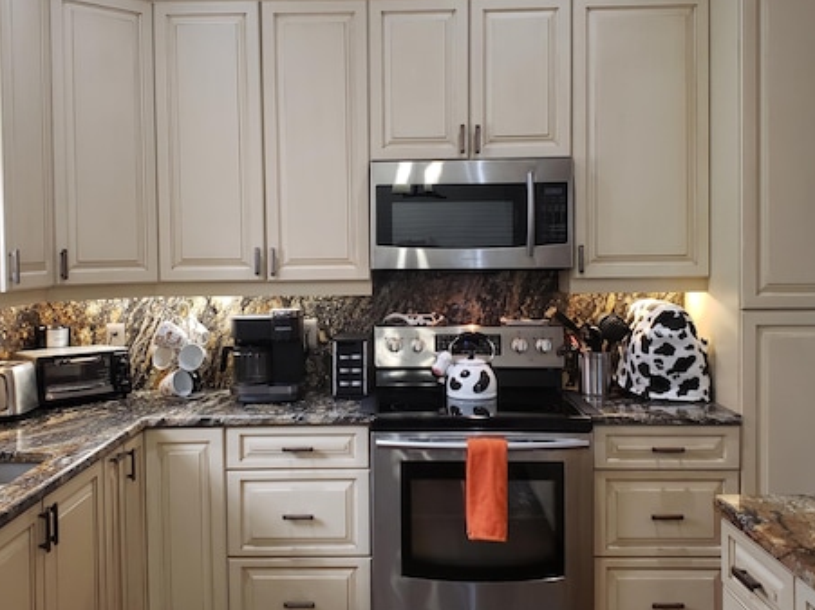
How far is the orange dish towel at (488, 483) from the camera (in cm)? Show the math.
Edge pixels: (486, 436), (486, 541)
Physical span ≈ 34.5 cm
Span in the image = 541 − 436 = 105 px
Focal length ≈ 720 px
Distance = focal length × physical span / span in the image = 720 × 34.5 / 105 = 236.6 cm
